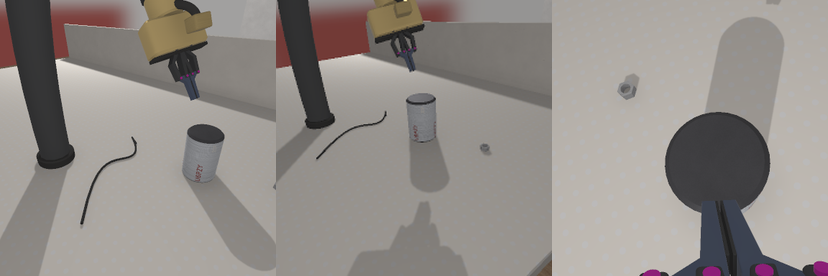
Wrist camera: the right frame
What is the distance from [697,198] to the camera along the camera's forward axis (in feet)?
0.581

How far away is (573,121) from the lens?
1.127 ft

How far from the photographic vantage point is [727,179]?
0.177 meters

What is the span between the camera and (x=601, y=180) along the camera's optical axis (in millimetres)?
312

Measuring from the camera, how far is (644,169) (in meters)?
0.307

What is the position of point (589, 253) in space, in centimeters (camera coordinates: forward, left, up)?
(28.9, 10.6, -12.4)

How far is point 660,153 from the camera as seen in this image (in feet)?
1.015

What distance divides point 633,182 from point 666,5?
24.7cm

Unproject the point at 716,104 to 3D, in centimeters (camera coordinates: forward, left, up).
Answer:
(31.6, -3.1, 3.9)

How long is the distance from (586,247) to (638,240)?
58 mm

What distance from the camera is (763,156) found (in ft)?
0.583

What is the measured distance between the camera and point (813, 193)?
0.267 m

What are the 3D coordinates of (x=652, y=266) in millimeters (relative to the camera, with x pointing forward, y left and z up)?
(274, 38, -131)

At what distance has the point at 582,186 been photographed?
31.4 centimetres
